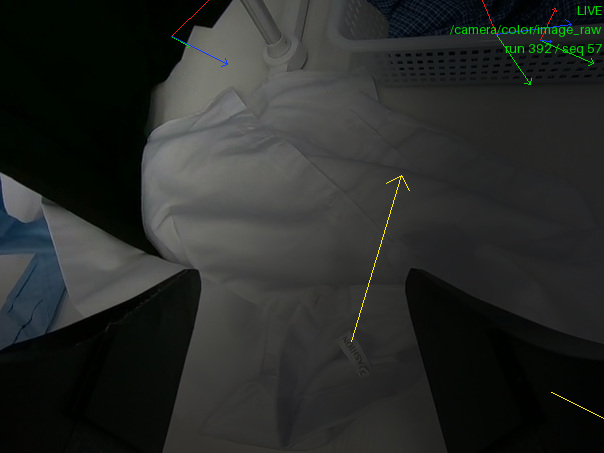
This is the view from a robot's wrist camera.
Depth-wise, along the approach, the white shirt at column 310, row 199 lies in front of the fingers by 18.4 cm.
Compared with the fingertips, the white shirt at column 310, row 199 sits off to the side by 0.8 cm to the right.
